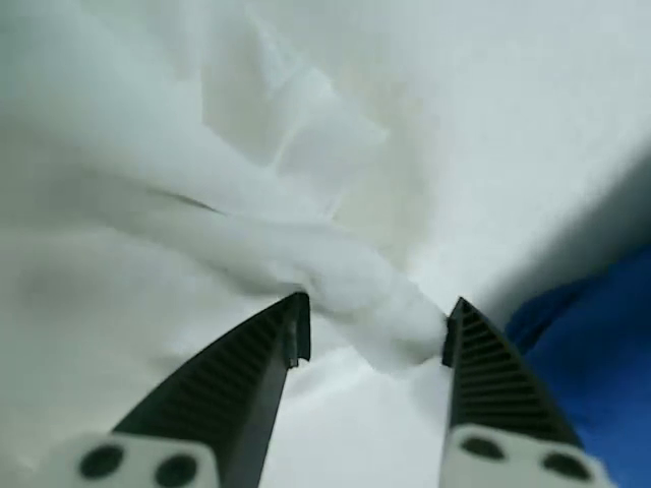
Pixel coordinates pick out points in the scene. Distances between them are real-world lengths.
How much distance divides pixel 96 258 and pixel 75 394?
0.063 m

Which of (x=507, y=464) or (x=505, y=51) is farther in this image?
(x=505, y=51)

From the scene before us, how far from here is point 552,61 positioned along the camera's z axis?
11.7cm

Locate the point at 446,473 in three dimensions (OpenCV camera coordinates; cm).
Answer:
(1.7, 3.5, 7.1)

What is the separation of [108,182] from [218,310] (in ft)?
0.166

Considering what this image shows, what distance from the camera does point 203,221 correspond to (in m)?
0.134

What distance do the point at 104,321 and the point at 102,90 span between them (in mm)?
76

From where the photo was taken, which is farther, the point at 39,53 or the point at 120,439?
the point at 39,53

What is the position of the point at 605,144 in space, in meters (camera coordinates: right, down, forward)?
(0.073, -0.027, 0.124)

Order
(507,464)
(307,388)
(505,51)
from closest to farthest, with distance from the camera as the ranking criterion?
(507,464) → (505,51) → (307,388)

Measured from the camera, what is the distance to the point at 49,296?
152mm

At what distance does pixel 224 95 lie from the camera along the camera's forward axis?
123 mm

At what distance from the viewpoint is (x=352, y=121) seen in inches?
4.89

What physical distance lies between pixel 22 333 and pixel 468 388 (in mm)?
152

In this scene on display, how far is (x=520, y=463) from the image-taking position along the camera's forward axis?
7.2 cm

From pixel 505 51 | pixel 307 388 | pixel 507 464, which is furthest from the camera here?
pixel 307 388

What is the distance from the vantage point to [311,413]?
6.65 inches

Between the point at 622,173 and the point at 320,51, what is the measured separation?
8.9cm

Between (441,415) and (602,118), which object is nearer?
(602,118)

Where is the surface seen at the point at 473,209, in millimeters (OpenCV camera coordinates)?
(40, -10, 133)

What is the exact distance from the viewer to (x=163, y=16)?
4.55 inches

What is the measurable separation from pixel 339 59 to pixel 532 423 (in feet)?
0.309

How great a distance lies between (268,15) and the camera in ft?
0.377
